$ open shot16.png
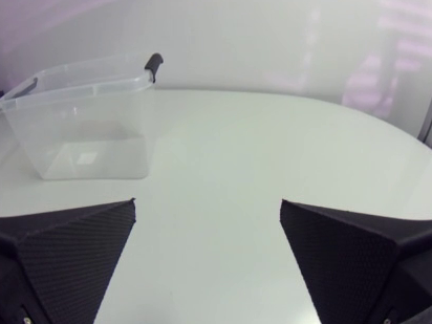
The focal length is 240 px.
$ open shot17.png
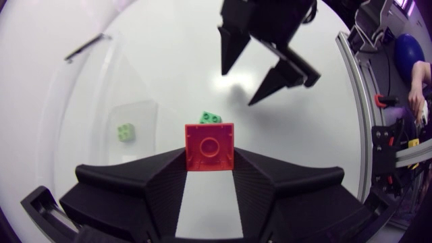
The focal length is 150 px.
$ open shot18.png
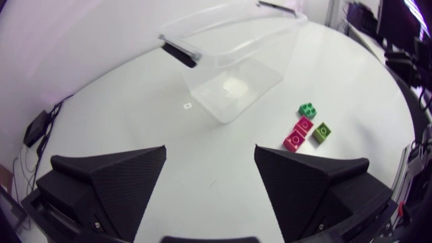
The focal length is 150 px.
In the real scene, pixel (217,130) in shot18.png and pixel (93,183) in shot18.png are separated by 275 millimetres, point to point.
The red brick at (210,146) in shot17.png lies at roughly 103 millimetres from the camera.
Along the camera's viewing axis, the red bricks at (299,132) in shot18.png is 253 millimetres out.
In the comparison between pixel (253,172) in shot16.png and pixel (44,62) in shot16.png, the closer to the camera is pixel (253,172) in shot16.png.
